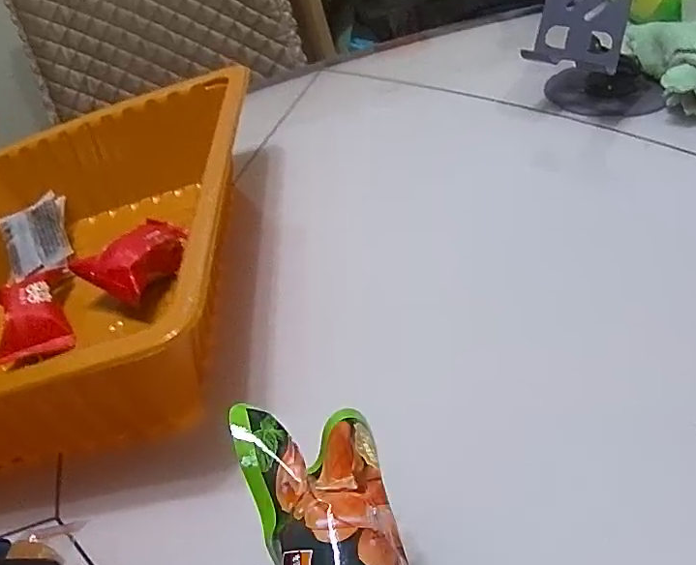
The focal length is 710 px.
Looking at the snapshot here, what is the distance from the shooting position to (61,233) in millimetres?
432

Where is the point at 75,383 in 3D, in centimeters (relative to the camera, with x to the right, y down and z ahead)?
(-10.5, 3.6, 26.4)

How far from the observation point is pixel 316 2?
0.96 metres

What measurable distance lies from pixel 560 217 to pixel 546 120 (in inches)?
4.36

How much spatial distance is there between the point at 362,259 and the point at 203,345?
9.4 cm

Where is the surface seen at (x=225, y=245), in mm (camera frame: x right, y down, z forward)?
(-70, -22, 410)

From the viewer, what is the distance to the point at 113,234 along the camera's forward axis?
45.6cm

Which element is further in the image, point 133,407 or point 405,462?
point 133,407

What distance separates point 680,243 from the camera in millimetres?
319

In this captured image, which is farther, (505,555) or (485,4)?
(485,4)

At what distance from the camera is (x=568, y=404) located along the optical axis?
0.26 meters

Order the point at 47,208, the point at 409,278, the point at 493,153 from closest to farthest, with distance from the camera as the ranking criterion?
1. the point at 409,278
2. the point at 493,153
3. the point at 47,208

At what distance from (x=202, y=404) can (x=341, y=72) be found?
35.8 centimetres

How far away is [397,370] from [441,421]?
0.04 metres

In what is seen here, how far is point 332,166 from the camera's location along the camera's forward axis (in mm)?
450

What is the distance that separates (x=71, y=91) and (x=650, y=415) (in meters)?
1.08

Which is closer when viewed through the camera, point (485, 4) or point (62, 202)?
point (62, 202)

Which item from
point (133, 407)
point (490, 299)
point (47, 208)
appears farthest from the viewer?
point (47, 208)

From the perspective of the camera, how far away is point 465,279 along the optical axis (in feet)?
1.09

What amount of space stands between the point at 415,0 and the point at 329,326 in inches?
45.25

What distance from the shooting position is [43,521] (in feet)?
0.92

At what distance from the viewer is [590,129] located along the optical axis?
0.42 m

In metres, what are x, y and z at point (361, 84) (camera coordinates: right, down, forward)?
(0.010, -0.154, 0.547)
